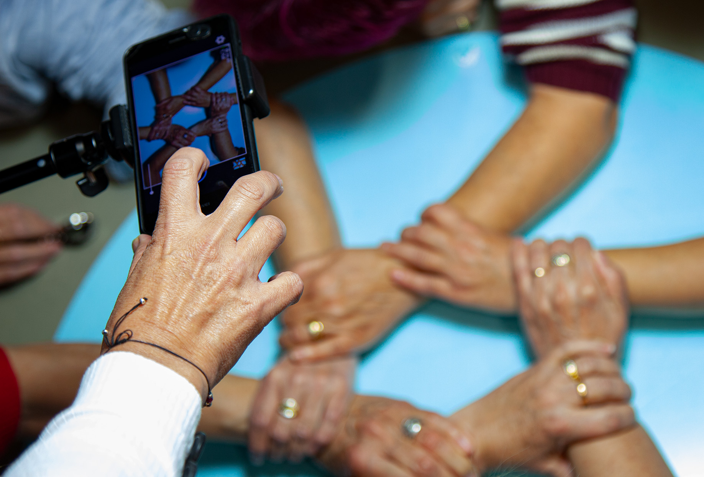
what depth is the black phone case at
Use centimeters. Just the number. 42.9
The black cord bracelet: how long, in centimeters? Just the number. 6.2
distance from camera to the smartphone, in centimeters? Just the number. 44.4
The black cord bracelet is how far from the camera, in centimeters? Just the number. 37.1
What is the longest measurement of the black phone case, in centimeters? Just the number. 14.1
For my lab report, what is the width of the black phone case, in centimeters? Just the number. 8.8
